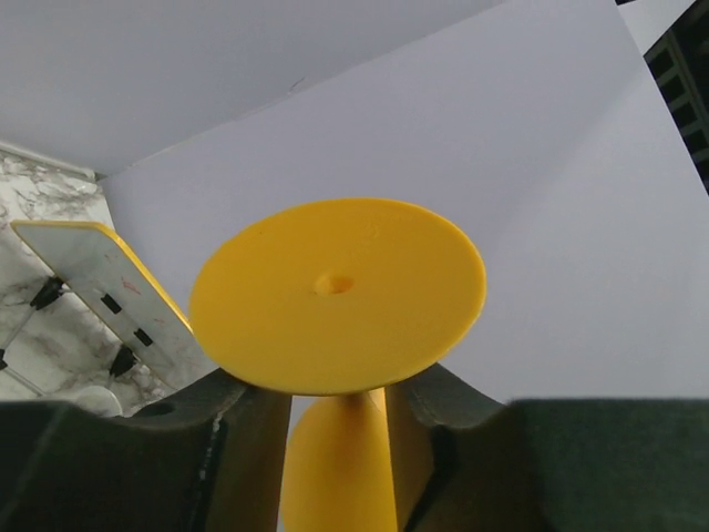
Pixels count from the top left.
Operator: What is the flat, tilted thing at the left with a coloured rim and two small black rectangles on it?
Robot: A whiteboard-like panel
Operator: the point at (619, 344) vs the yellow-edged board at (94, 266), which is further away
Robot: point at (619, 344)
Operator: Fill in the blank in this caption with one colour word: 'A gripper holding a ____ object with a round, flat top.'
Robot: Yellow
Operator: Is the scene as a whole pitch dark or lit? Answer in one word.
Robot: Lit
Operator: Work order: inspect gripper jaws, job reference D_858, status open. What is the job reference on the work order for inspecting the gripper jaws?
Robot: D_858
